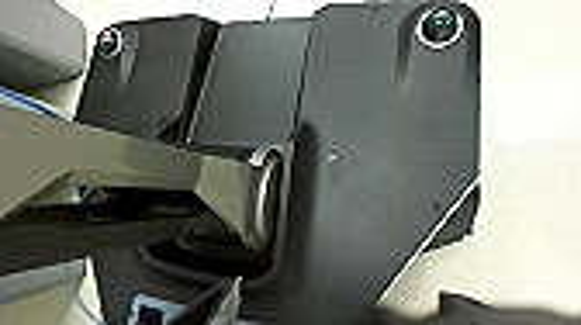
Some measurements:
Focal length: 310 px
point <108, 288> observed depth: 47.1 cm.
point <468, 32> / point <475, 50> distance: 2.6 cm.
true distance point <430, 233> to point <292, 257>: 17.1 cm.
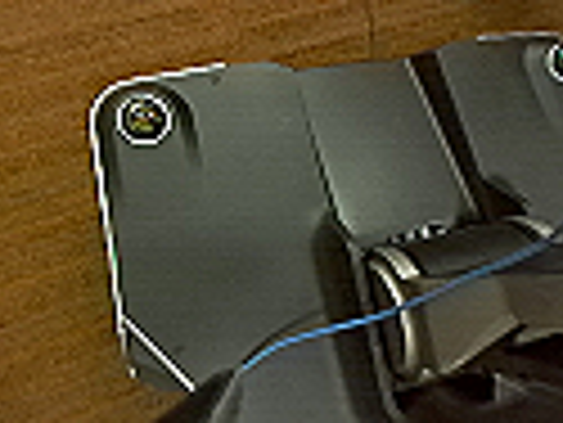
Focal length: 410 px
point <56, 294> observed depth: 60.8 cm.
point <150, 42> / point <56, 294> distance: 42.8 cm.
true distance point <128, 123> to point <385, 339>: 32.8 cm.
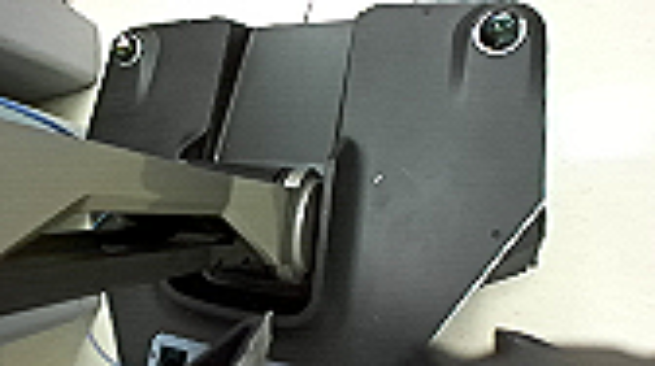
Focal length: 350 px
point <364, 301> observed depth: 39.8 cm.
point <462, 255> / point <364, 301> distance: 11.9 cm.
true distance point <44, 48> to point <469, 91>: 93.4 cm.
